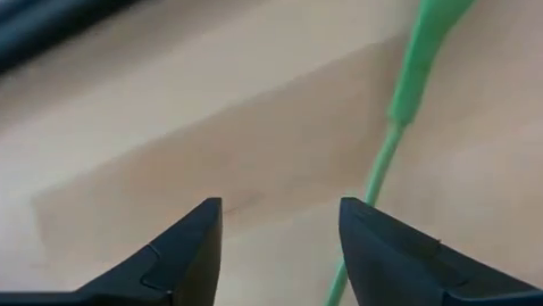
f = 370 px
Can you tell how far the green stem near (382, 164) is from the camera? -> Around 13.1 centimeters.
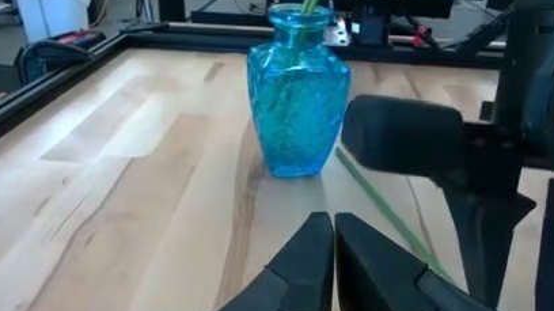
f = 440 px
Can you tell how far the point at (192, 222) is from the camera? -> Around 29.9 centimeters.
